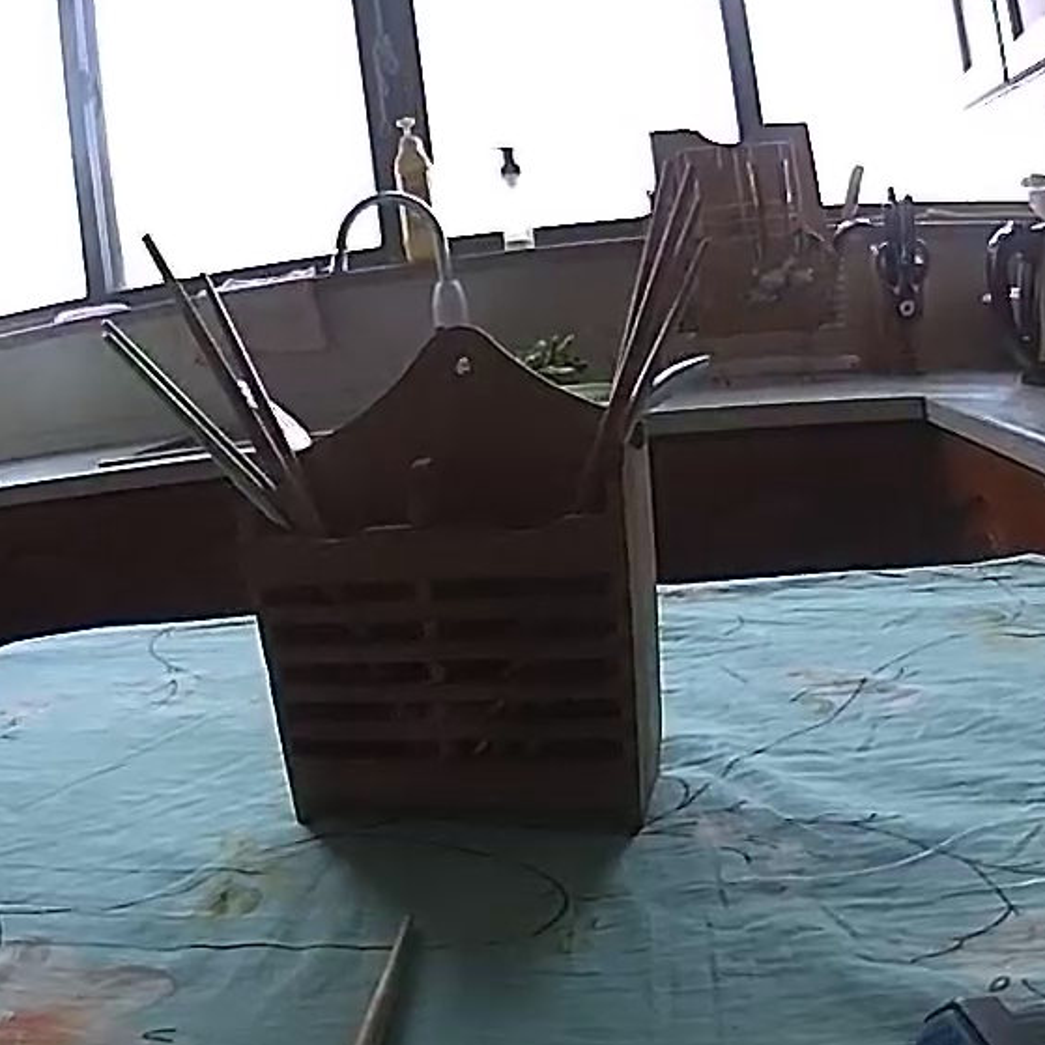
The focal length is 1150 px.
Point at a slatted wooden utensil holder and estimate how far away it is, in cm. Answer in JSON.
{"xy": [468, 634], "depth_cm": 39.2}
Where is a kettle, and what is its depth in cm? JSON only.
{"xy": [1038, 271], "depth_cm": 124.0}
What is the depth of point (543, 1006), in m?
0.294
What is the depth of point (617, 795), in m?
0.393
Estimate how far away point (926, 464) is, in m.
1.242
